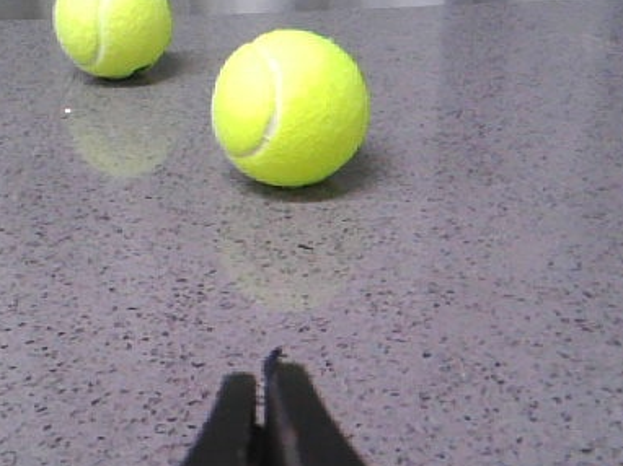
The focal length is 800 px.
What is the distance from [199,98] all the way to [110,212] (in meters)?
0.140

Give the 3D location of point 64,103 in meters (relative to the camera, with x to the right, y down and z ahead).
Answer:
(-0.138, -0.072, 0.439)

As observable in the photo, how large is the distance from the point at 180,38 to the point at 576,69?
26.0 centimetres

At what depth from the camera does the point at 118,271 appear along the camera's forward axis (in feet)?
0.942

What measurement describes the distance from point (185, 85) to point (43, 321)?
0.782 feet

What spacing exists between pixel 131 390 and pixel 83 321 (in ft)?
0.131

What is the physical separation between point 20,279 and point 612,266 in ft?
0.692

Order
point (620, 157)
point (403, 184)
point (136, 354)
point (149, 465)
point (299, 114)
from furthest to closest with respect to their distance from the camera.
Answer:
1. point (620, 157)
2. point (403, 184)
3. point (299, 114)
4. point (136, 354)
5. point (149, 465)

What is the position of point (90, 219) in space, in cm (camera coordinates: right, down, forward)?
(-9.0, -0.6, 32.1)

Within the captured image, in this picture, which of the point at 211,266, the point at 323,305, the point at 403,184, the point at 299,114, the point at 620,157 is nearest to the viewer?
the point at 323,305

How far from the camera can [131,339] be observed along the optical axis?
25.2 centimetres

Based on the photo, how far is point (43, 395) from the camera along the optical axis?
229mm

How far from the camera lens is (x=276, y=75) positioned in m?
0.316

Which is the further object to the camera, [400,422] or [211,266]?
[211,266]

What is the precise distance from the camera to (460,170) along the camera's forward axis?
1.199ft

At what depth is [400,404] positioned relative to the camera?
0.230 meters

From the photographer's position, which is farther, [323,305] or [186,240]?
[186,240]

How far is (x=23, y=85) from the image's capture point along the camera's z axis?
46.6cm

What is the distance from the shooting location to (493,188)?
1.151 ft

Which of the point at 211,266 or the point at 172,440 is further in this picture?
the point at 211,266

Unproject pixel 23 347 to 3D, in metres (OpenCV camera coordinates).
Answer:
(-0.090, 0.036, 0.247)

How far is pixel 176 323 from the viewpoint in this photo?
260 millimetres

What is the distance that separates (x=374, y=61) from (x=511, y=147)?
0.148 metres
